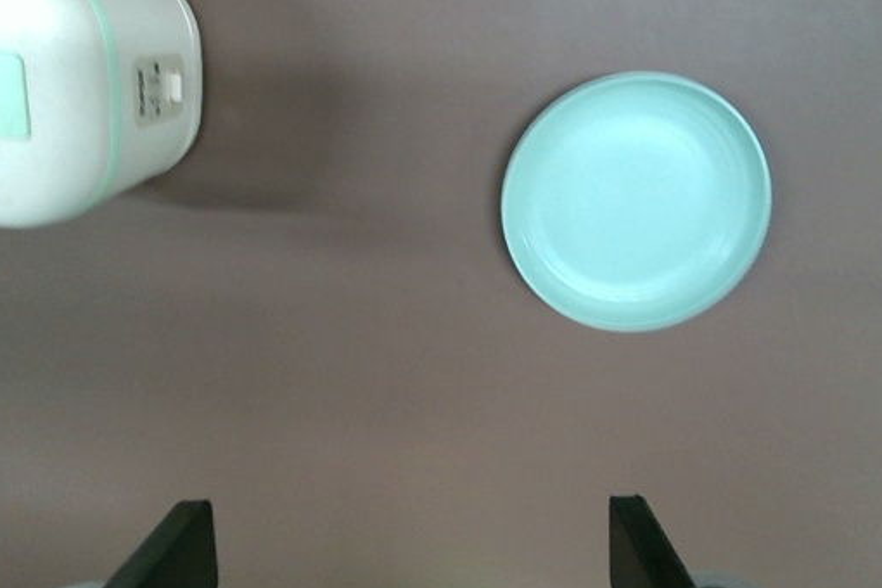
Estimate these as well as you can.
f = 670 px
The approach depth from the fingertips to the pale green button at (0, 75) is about 198 mm.
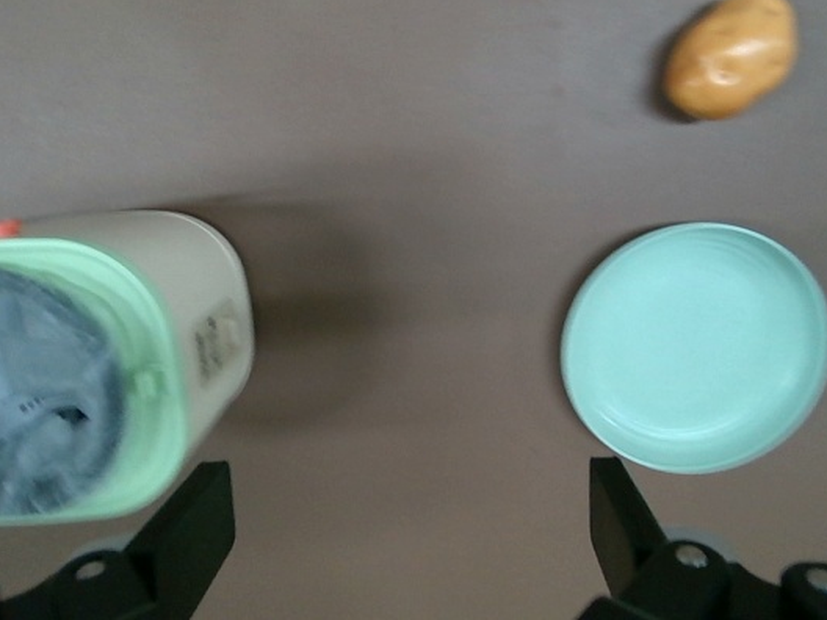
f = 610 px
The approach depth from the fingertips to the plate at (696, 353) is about 308 mm.
